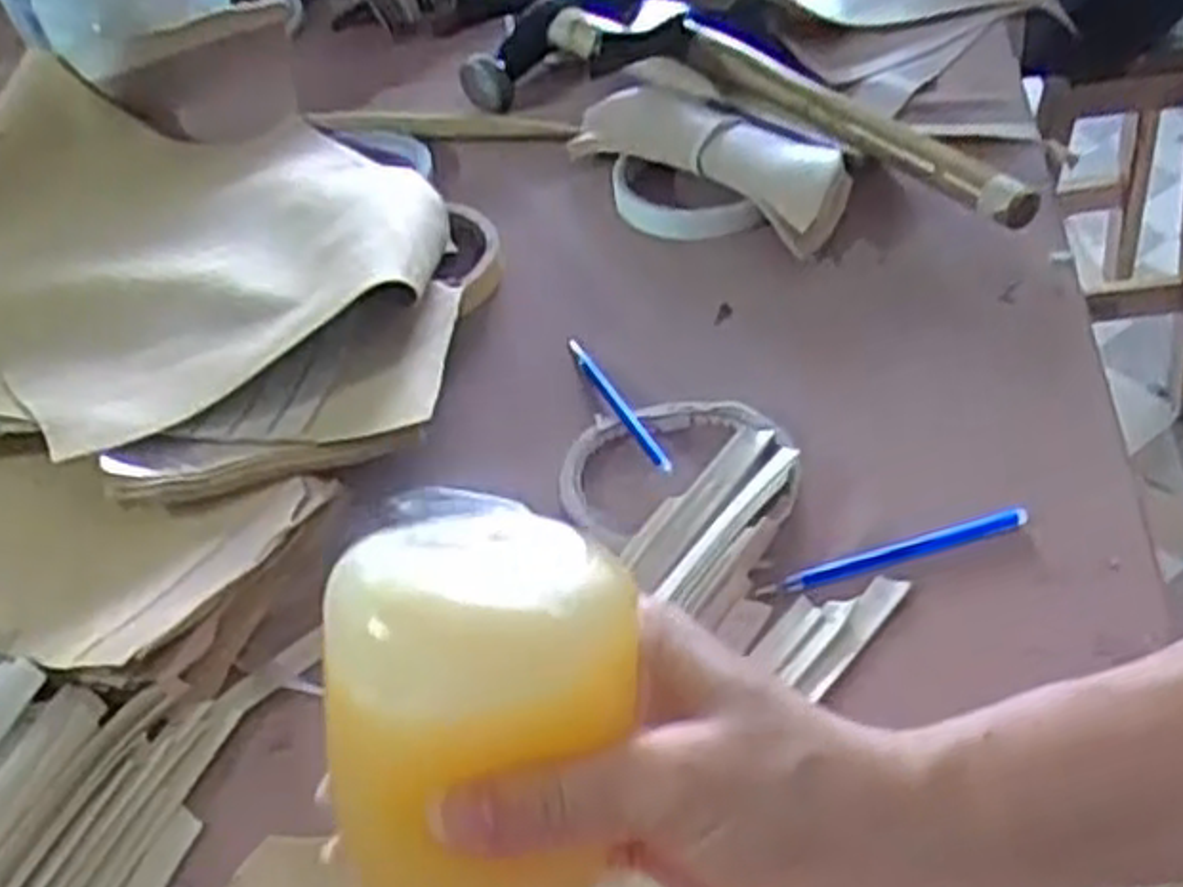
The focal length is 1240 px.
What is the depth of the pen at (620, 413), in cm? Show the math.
Opposite edges: (568, 341), (670, 471)
True size across the line of sight ≈ 6.9 cm
Size in pixels = √((670 − 568)² + (471 − 341)²) = 165 px
Depth = focal length × true size ÷ size in pixels = 1240 × 6.9 ÷ 165 = 51.9 cm
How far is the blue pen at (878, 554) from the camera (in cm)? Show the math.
Opposite edges: (759, 594), (1027, 514)
True size across the line of sight ≈ 10.4 cm
Size in pixels = √((1027 − 759)² + (594 − 514)²) = 280 px
Depth = focal length × true size ÷ size in pixels = 1240 × 10.4 ÷ 280 = 46.1 cm
